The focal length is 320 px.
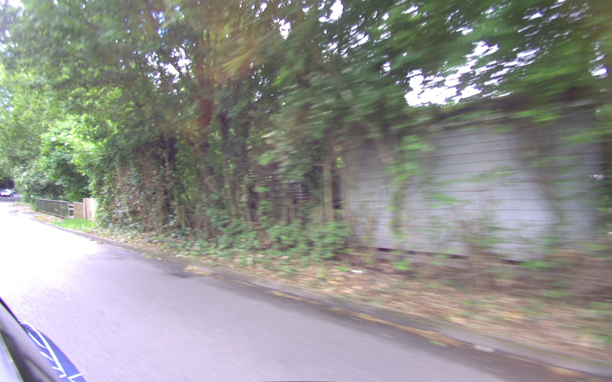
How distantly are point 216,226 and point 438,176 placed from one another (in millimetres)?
5728

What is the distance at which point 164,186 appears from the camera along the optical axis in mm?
9284

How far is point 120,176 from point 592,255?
13.8m

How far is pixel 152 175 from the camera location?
9.72m

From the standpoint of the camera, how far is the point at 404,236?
15.8 ft

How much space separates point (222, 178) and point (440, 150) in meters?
4.96

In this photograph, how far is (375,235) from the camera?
550 cm

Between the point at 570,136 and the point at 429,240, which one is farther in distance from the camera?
the point at 429,240

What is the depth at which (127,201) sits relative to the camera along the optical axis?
34.4ft

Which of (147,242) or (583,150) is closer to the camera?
(583,150)

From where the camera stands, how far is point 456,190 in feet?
15.4

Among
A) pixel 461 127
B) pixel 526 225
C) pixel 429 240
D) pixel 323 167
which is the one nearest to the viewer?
pixel 526 225

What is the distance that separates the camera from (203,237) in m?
8.05

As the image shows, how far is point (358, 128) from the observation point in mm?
4755

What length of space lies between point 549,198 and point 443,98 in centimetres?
187

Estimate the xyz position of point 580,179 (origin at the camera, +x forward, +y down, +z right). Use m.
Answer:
(3.37, -0.11, 2.96)

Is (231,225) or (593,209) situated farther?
(231,225)

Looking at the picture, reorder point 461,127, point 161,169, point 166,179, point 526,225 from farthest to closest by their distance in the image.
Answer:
point 161,169 → point 166,179 → point 461,127 → point 526,225

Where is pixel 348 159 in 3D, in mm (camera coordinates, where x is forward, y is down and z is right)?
(4767, -441, 709)

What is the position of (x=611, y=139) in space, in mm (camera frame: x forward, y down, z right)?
(2857, -437, 2783)

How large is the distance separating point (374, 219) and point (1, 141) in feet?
122

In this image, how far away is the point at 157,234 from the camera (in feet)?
30.9

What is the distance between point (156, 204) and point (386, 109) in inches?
314
